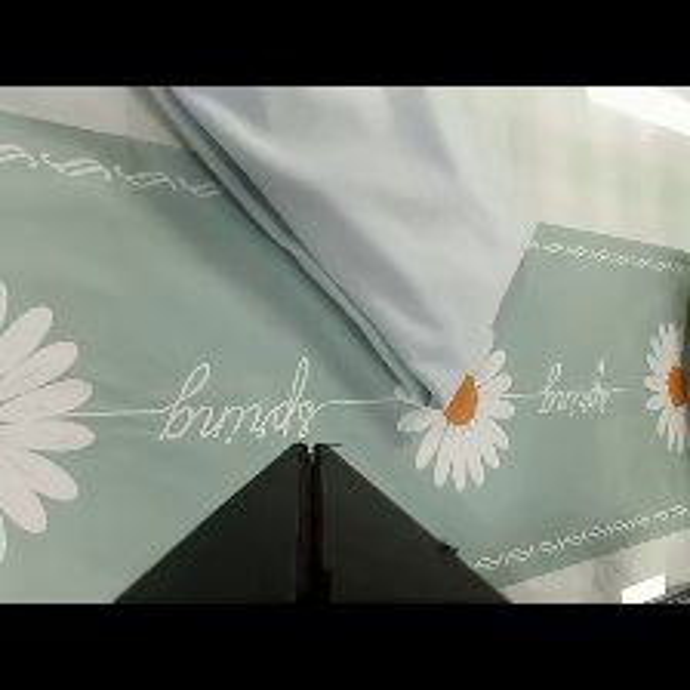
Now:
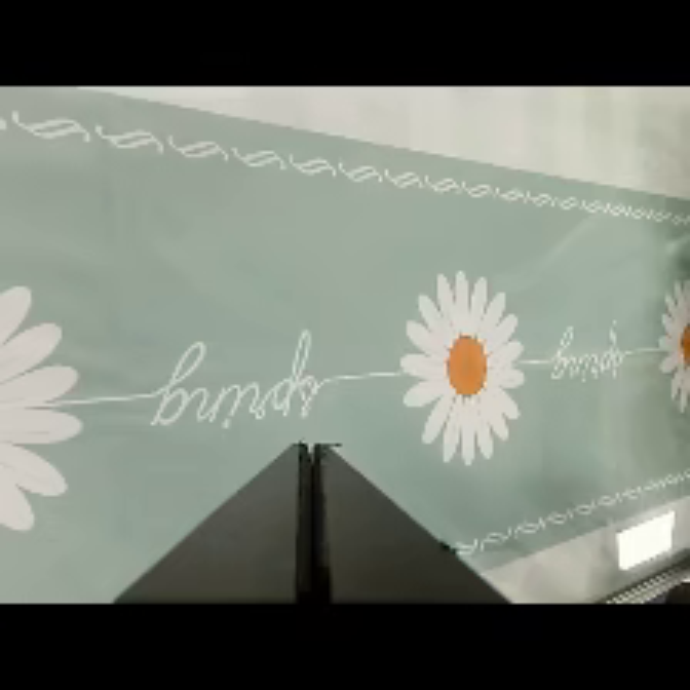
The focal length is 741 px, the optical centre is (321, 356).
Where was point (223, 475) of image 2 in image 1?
[224, 490]
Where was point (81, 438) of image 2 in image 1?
[93, 448]
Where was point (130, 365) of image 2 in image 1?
[141, 382]
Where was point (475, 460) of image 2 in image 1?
[467, 487]
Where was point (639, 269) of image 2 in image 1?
[624, 311]
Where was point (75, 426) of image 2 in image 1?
[88, 436]
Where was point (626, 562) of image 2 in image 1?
[618, 594]
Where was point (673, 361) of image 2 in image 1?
[660, 400]
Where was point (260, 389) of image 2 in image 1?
[261, 409]
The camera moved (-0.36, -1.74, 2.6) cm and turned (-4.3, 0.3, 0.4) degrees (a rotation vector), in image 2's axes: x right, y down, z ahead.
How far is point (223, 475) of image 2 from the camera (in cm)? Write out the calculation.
Same point in image 1: (224, 490)
Lens distortion: small
Corrected for the turn = (224, 490) rotated by (4.3, -0.3, -0.4) degrees = (222, 434)
Disparity in y = 434 - 475 = -41 px
Pixels from centre = 434 - 356 = 78 px
Depth = (focal length × move down - pixels from centre × move ahead) / disparity = (741 × (-1.74) - 78 × 2.6) / (-41) = (-1289.34 - 202.8) / (-41) = -1492.14 / (-41) = 36.4 cm
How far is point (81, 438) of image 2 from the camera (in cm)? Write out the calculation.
Same point in image 1: (93, 448)
Lens distortion: small
Corrected for the turn = (93, 448) rotated by (4.3, -0.3, -0.4) degrees = (91, 394)
Disparity in y = 394 - 438 = -44 px
Pixels from centre = 394 - 356 = 38 px
Depth = (focal length × move down - pixels from centre × move ahead) / disparity = (741 × (-1.74) - 38 × 2.6) / (-44) = (-1289.34 - 98.8) / (-44) = -1388.14 / (-44) = 31.5 cm
